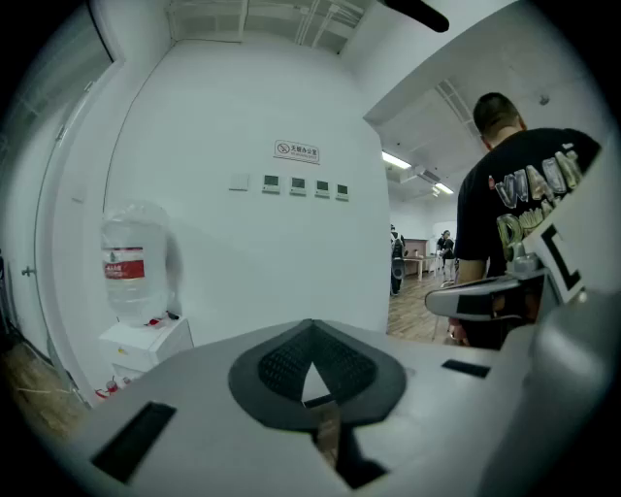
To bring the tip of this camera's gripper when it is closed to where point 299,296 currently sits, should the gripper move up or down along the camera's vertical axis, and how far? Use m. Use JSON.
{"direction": "down", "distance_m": 0.192}

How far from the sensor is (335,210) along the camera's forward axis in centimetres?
80.1

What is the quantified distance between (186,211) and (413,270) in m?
6.638

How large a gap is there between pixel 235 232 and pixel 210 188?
0.246 metres

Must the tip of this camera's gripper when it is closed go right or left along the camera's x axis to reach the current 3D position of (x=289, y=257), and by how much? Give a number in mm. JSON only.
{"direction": "left", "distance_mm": 111}

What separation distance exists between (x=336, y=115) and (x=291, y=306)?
128.5 centimetres

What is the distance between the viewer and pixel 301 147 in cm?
73.3

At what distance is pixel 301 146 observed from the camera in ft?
2.405

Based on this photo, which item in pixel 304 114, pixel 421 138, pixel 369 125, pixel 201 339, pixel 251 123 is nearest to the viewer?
pixel 201 339

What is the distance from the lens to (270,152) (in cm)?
67.4

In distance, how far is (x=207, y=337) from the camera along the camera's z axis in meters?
0.562

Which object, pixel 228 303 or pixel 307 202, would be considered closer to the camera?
pixel 228 303

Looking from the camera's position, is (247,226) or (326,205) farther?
(326,205)

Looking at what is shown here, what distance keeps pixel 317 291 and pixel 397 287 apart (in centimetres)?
351.8

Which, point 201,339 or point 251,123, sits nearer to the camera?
point 201,339

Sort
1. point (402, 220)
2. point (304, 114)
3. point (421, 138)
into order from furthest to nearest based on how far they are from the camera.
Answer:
point (402, 220)
point (421, 138)
point (304, 114)

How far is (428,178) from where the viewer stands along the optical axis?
2943mm

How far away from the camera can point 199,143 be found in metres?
0.544

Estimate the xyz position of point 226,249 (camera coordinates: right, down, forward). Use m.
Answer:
(-0.381, 0.006, 0.611)

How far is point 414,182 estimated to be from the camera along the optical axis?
376.3 centimetres

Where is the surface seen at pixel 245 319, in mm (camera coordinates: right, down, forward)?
(-316, 344, 632)

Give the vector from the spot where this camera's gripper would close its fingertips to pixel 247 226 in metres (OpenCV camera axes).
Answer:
(-0.299, -0.156, 0.535)

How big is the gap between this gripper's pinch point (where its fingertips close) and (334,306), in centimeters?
74.9

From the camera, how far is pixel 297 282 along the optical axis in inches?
28.52

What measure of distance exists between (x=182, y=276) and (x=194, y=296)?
108 mm

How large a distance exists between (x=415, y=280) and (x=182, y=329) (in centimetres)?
633.0

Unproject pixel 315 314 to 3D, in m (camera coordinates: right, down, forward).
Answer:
(0.029, 0.356, 0.756)
